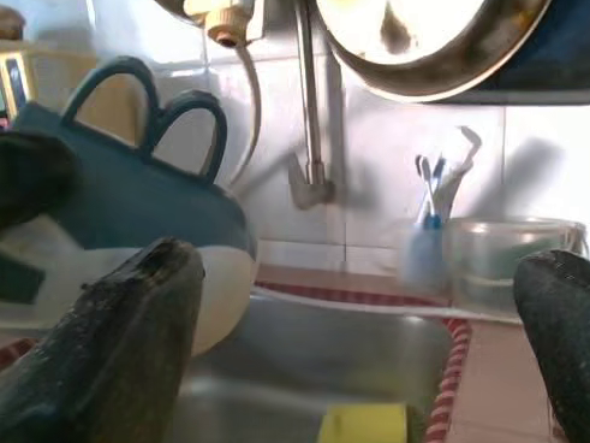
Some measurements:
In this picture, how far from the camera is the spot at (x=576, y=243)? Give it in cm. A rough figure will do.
Depth: 43 cm.
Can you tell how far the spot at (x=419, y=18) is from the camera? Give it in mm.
The camera is 452 mm from the spot at (x=419, y=18).
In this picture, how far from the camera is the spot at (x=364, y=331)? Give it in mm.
533 mm or so.
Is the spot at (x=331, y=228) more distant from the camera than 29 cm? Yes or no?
Yes
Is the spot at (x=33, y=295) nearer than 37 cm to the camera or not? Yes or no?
Yes
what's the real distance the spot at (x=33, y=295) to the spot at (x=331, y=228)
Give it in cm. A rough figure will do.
It's about 49 cm.
